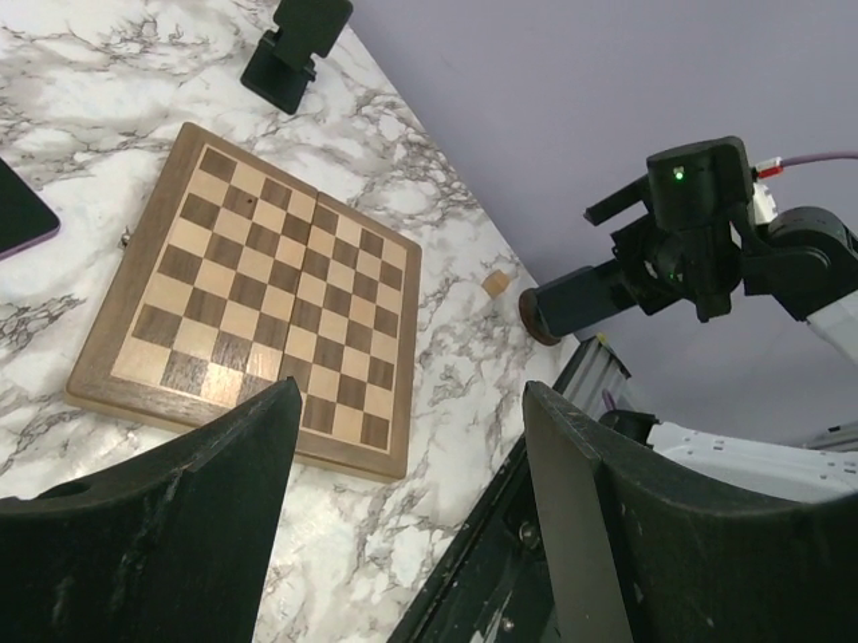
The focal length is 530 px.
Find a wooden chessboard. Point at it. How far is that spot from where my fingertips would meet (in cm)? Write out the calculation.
Where the fingertips would meet: pixel (410, 394), depth ≈ 14.9 cm
Wooden chessboard: pixel (255, 281), depth ≈ 48.0 cm
Ahead = object depth - fingertip depth = 48.0 - 14.9 = 33.1 cm
Right of the fingertips ≈ -15.6 cm
Down from the fingertips ≈ -6.1 cm
Total distance = √(ahead² + right² + down²) = √(33.1² + (-15.6)² + (-6.1)²) = 37.1 cm
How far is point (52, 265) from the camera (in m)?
0.401
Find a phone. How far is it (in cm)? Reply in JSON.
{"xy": [28, 221], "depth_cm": 39.6}
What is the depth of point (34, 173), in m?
0.420
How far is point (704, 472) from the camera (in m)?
0.503
